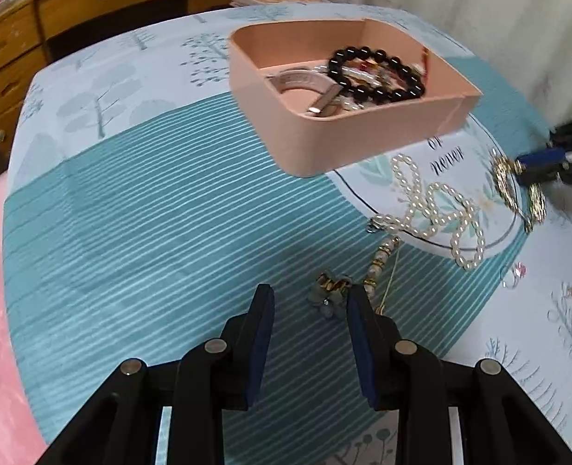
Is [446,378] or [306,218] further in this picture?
[306,218]

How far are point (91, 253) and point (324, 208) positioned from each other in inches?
5.25

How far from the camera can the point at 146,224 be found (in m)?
0.141

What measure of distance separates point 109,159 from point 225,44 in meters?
0.173

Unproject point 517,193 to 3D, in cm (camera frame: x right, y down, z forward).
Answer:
(20.6, -3.3, 19.1)

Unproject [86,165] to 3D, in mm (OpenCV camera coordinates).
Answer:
(-136, -43, 154)

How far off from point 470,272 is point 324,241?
0.096 meters

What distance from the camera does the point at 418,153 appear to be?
7.53 inches

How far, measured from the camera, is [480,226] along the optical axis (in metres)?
0.167

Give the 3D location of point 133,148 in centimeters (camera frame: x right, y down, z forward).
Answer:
(-10.2, -5.4, 16.4)

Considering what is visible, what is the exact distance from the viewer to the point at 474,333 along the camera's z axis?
0.131 meters

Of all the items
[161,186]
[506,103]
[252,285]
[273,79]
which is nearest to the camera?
[252,285]

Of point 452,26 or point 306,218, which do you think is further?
point 452,26

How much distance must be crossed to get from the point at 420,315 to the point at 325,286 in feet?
0.177

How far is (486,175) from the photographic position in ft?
0.637

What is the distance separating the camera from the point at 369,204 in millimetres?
163

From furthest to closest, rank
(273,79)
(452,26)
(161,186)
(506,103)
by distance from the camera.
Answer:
(452,26) > (506,103) > (273,79) > (161,186)

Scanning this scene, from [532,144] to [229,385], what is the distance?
15.62 inches

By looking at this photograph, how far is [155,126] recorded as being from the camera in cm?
17.5

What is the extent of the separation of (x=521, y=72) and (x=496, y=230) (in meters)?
0.477

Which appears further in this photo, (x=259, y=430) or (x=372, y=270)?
(x=372, y=270)

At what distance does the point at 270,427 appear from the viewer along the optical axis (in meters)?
0.103

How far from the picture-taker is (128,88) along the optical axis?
194mm
